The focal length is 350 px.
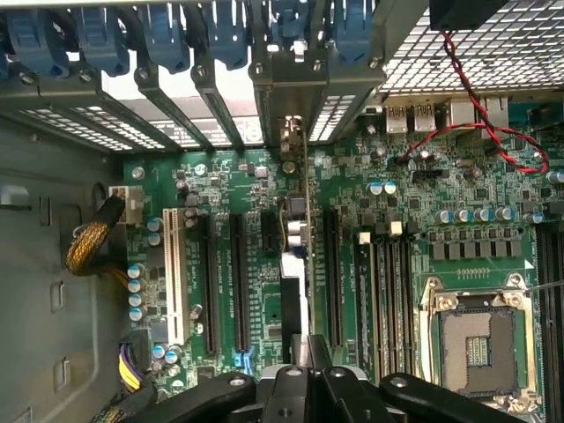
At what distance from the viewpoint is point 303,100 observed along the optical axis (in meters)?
0.14

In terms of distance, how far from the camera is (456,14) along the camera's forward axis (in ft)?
0.31

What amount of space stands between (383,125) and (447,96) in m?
0.04

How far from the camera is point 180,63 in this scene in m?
0.12

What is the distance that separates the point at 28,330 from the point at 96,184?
3.64 inches

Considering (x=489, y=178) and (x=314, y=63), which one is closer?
(x=314, y=63)

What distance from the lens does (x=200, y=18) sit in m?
0.11

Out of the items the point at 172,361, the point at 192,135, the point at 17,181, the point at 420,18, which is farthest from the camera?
the point at 172,361

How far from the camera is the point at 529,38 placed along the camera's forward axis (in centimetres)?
13.8

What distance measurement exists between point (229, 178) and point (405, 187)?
0.386ft

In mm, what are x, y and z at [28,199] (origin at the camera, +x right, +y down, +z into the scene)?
(-113, -7, 153)

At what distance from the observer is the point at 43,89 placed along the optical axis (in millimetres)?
121

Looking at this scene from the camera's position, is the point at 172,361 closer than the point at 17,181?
No

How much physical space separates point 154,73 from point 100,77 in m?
0.02

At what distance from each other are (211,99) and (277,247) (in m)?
0.12

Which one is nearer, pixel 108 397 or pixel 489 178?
pixel 108 397

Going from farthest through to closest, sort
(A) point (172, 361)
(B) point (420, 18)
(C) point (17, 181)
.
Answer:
(A) point (172, 361) → (C) point (17, 181) → (B) point (420, 18)

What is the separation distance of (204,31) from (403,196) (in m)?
0.17

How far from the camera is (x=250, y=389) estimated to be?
98 mm

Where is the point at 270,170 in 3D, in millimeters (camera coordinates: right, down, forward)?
(-7, -30, 231)

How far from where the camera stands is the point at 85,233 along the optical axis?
0.535 ft

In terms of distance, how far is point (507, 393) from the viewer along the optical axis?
0.23m

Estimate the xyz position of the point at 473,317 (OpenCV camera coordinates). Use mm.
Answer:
(128, 68, 229)
